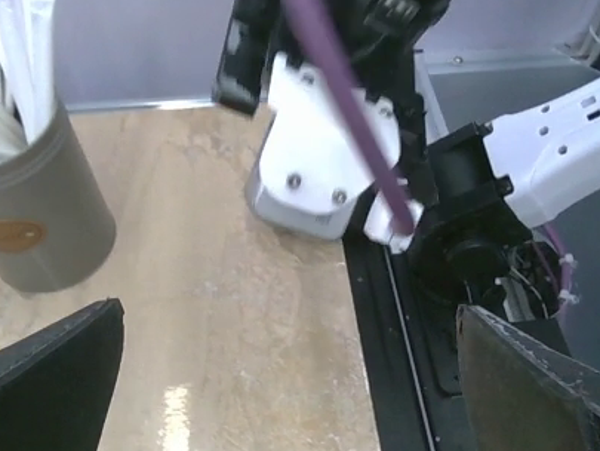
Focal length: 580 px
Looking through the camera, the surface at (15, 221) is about 16.0 inches away.
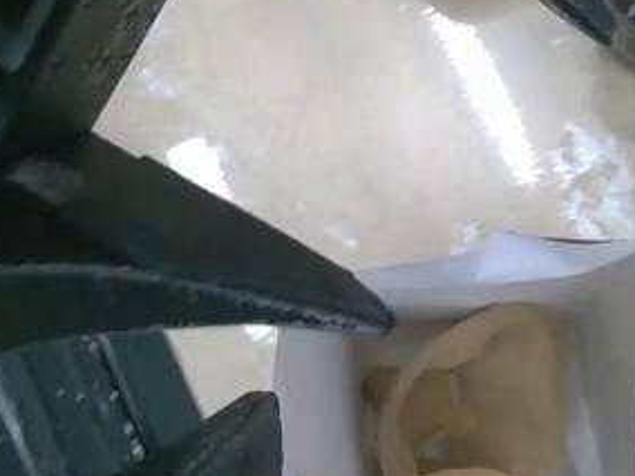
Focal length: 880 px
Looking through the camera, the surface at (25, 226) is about 5.9 inches away.
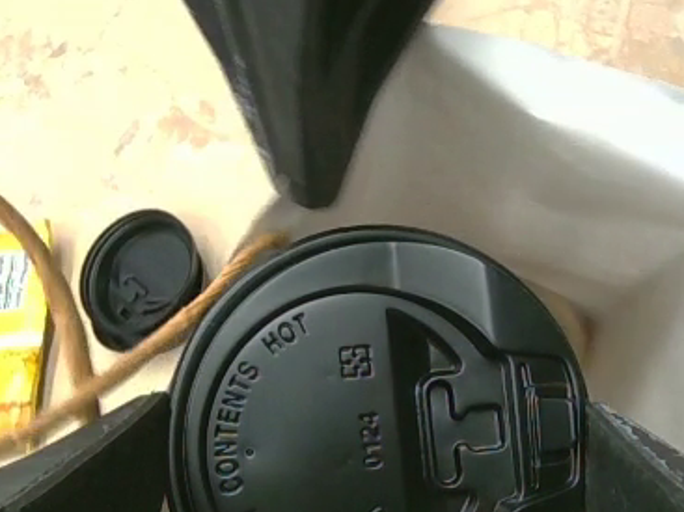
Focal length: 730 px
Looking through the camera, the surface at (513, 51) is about 7.0 inches away.
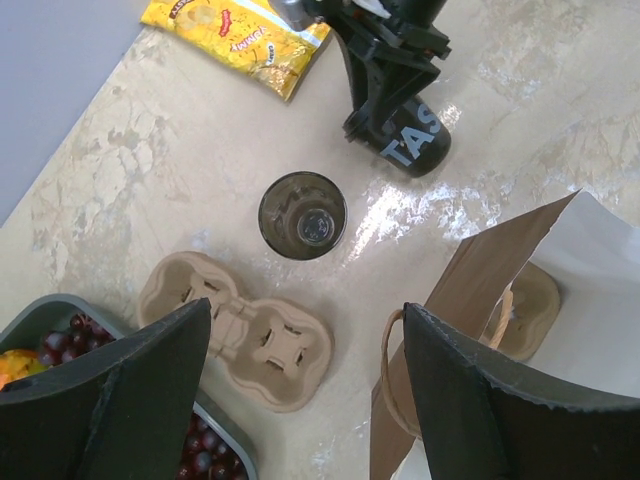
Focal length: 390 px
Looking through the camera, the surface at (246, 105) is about 19.8 inches away.
